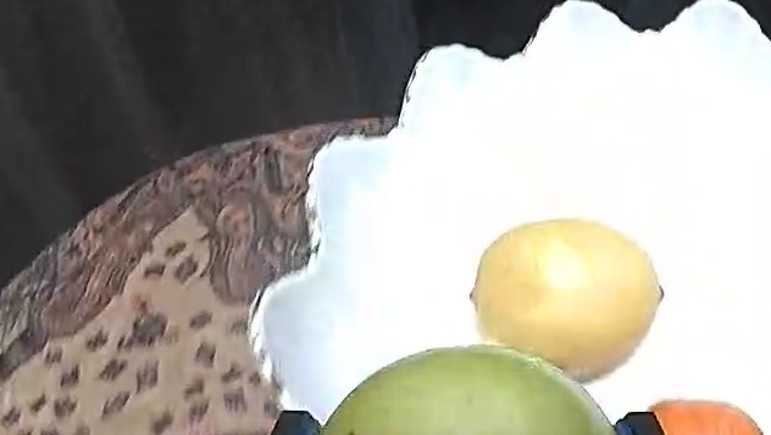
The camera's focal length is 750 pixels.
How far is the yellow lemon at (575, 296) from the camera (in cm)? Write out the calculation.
True span: about 6.0 cm
Edge pixels: (482, 254), (649, 329)
Span in the image = sqrt((649 - 482)^2 + (329 - 254)^2) = 183 px
Distance = focal length * true span / span in the image = 750 * 6.0 / 183 = 24.6 cm
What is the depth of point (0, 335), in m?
0.284
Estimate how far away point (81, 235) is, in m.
0.324
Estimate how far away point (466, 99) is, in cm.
27.9
